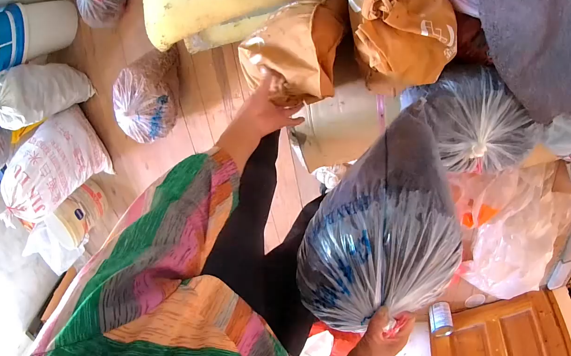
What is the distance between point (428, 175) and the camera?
1.173 ft

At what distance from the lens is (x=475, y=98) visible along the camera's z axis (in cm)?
43.5

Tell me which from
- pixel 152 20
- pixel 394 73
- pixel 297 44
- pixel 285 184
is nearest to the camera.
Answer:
pixel 394 73

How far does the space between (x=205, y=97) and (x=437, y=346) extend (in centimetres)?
164.4

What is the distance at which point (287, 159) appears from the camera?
1.105m

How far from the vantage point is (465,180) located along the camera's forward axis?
841mm

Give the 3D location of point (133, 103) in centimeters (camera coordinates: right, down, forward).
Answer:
(-51.3, -24.5, 84.6)

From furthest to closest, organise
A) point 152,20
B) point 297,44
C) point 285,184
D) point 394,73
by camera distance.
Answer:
point 285,184
point 152,20
point 297,44
point 394,73

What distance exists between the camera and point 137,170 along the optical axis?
1.334 m

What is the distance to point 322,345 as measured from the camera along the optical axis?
3.986 ft

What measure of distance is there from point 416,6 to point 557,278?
180.1 cm

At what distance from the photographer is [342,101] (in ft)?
2.038

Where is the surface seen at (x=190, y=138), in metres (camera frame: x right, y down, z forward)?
(-0.398, -0.164, 1.143)

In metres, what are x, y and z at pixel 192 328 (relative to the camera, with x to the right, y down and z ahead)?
(-0.070, 0.112, 0.184)

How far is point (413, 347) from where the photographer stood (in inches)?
52.30

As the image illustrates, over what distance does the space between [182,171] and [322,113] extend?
1.278 ft

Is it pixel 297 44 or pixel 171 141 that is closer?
pixel 297 44

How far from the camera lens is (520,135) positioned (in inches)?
17.16

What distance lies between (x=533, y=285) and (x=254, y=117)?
1.200 m

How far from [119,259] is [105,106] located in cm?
130.5

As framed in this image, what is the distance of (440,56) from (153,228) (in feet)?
1.614
